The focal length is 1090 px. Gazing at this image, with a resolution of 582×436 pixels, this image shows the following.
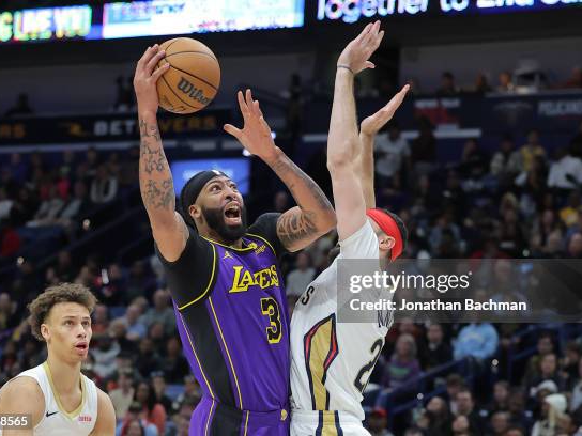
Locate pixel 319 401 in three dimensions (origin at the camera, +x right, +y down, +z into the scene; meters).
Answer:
(0.13, 0.85, 5.03)

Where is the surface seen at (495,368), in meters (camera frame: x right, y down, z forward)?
(2.16, 1.59, 11.53)

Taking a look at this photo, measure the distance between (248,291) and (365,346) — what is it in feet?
1.98

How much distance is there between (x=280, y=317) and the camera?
5179 mm

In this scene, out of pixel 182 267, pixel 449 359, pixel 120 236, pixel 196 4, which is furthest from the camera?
pixel 120 236

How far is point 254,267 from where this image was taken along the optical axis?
524 cm

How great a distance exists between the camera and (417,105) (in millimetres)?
17087

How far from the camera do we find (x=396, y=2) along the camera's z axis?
567 inches

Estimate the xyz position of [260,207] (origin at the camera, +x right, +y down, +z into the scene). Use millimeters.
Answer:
(-466, -155, 16636)

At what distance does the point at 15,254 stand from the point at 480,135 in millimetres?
7771

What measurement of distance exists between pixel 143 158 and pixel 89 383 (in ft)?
5.46

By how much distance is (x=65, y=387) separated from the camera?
5.83 meters

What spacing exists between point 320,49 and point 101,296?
18.7 ft

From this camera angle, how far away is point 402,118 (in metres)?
17.1

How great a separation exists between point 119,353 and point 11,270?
17.2 ft

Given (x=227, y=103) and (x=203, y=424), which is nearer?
(x=203, y=424)

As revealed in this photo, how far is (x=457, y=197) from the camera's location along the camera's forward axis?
14574 mm

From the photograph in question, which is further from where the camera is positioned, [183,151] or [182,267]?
[183,151]

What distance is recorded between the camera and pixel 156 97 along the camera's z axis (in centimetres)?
490

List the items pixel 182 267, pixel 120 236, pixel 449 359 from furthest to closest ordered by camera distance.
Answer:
pixel 120 236
pixel 449 359
pixel 182 267

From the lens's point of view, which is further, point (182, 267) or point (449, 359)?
point (449, 359)

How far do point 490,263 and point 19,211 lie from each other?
9.58 m

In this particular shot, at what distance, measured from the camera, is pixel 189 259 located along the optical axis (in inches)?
196
